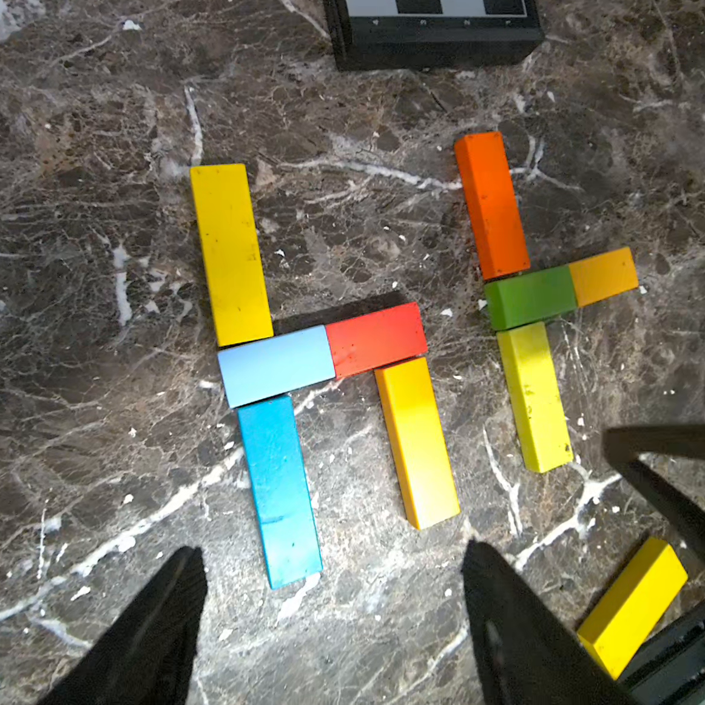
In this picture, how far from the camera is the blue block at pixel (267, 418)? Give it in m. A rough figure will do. About 0.22 m from the camera.
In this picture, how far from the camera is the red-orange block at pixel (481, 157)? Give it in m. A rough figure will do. About 0.27 m from the camera.
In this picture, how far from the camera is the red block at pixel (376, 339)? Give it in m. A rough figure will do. About 0.24 m from the camera.
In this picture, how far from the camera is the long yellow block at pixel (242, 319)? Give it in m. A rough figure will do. About 0.22 m from the camera.
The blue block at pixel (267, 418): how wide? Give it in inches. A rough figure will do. Best guess: 1 in.
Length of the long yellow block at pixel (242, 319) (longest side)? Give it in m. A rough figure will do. 0.09 m, roughly.
